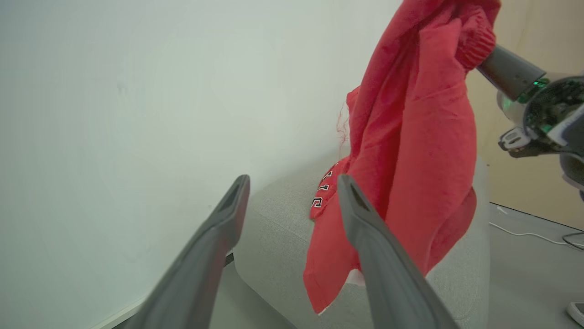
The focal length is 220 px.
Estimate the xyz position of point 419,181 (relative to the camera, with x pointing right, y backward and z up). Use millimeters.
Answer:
(89, -156, -4)

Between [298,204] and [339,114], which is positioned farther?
[339,114]

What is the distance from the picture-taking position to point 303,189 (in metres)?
0.59

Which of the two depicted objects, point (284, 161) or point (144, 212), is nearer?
point (144, 212)

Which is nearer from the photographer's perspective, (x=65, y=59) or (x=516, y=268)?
(x=65, y=59)

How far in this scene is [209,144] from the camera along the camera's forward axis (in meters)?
0.59

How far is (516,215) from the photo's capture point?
113.4 cm

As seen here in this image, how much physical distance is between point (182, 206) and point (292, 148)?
1.457ft

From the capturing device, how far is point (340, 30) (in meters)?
0.85

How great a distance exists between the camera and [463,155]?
0.466 feet

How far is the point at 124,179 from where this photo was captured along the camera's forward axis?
0.46 metres

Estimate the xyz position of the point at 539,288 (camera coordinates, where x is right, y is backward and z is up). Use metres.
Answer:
(0.933, -0.783, -0.432)

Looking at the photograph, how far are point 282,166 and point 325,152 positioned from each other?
0.29 meters

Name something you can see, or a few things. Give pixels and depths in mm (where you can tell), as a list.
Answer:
- hanging garment (424, 137): 151 mm
- thin white cable (524, 234)

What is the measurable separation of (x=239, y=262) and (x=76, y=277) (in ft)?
1.16

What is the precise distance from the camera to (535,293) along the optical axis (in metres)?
0.77

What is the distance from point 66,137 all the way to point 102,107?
0.266 ft

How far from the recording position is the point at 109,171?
0.44 metres
